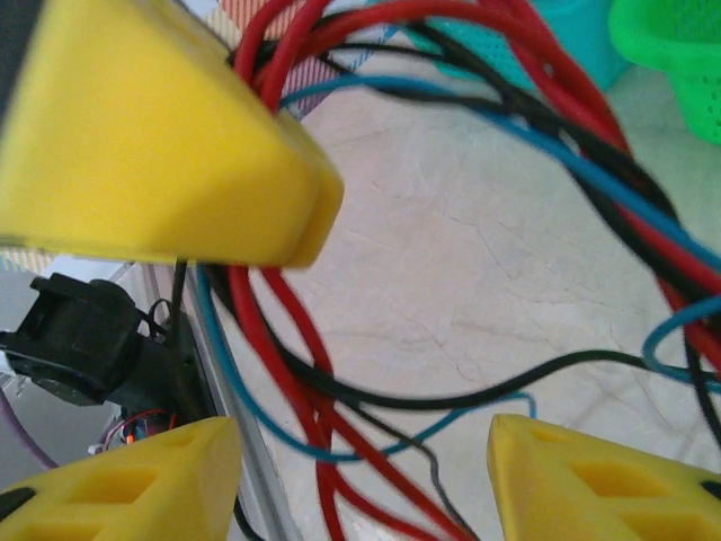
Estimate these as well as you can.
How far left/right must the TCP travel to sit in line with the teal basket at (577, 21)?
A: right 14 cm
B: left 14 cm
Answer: A
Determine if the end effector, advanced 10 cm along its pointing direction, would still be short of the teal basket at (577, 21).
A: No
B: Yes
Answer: B
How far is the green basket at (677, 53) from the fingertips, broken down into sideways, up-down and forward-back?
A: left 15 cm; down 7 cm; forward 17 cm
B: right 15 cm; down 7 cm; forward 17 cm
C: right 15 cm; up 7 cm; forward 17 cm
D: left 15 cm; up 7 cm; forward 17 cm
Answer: C
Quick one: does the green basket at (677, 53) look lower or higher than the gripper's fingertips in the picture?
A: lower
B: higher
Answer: B
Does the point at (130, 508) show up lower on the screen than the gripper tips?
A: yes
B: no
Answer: A
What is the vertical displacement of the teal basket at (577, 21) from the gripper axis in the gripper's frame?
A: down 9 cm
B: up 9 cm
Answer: B
